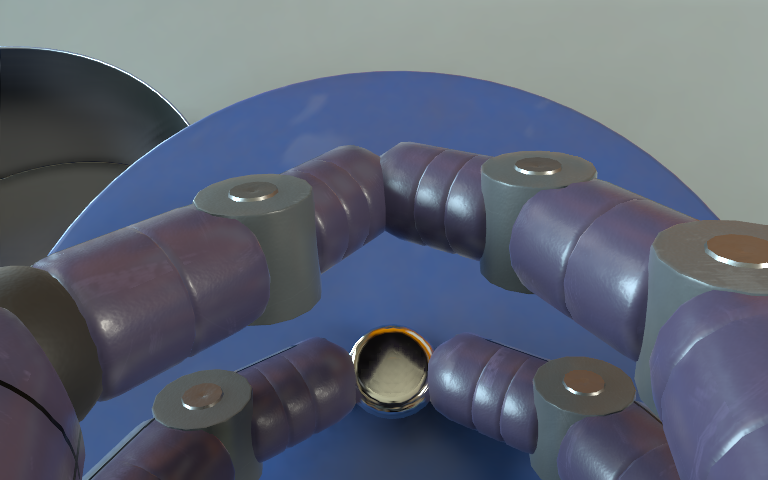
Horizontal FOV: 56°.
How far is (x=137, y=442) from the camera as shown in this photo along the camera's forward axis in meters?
0.128

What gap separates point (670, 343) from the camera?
0.262 feet

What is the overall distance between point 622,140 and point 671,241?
121 millimetres

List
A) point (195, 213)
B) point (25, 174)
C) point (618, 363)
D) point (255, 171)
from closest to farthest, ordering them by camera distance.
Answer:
point (195, 213), point (618, 363), point (255, 171), point (25, 174)

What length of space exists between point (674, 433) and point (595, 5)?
0.368 metres

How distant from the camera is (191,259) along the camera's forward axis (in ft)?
0.328

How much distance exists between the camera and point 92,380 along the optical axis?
90 mm

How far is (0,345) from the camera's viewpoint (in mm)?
75

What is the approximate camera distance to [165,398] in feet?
0.460

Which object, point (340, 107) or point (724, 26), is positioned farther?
point (724, 26)

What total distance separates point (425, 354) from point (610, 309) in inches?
2.64

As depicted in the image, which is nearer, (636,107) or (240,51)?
(636,107)

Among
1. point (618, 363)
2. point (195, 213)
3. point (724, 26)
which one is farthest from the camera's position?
point (724, 26)

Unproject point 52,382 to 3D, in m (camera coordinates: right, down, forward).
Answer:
(-0.035, 0.015, 0.075)

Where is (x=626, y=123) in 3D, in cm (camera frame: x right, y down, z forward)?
(12.2, -5.8, 36.0)

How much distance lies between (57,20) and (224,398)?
34.7 centimetres

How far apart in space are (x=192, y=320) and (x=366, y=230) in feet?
0.133

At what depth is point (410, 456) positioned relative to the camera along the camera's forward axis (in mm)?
162

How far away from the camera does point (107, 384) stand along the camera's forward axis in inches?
3.67

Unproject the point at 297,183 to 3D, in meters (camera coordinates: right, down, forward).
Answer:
(-0.014, -0.009, 0.119)

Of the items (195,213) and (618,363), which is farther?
(618,363)

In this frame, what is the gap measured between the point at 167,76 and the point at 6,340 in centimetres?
33.4

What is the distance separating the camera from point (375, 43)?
0.391 m
